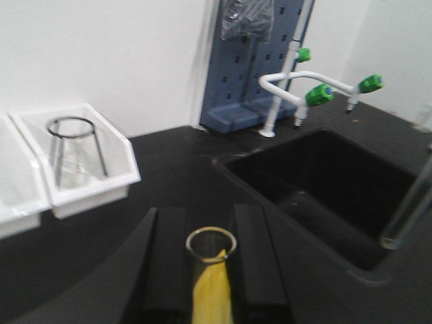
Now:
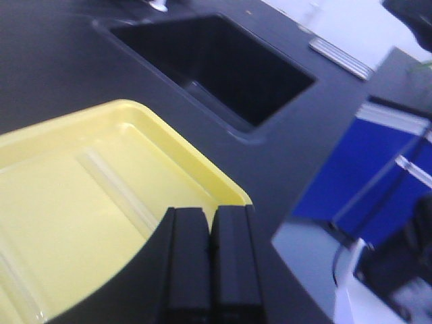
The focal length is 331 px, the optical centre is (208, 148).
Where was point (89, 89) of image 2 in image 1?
hidden
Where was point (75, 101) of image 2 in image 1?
hidden
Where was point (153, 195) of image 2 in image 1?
out of view
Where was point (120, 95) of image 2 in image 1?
hidden
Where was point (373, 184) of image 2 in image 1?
out of view
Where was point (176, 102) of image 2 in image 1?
[291, 239]
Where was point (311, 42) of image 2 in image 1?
[430, 144]
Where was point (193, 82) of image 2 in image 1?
[300, 192]
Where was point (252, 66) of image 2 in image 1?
[365, 176]
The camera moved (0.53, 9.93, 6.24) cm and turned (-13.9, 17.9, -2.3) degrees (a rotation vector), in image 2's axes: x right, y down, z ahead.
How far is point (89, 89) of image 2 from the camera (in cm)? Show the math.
In image 1: hidden, so can't triangulate
Estimated depth ≈ 55.0 cm
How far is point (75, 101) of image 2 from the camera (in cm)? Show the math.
In image 1: hidden, so can't triangulate
Estimated depth ≈ 51.6 cm
